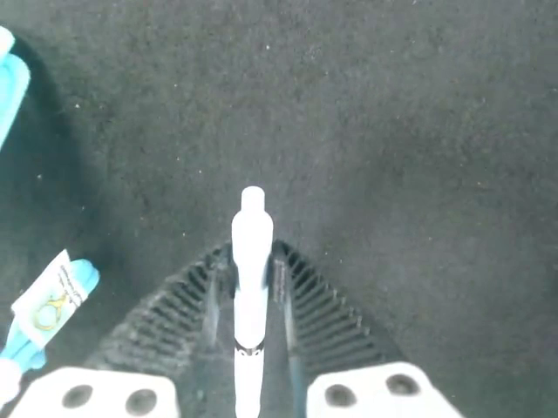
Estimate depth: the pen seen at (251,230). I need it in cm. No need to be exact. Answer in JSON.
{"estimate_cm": 12}
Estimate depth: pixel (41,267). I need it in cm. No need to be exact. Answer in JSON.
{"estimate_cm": 20}
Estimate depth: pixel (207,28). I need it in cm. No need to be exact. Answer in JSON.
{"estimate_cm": 19}
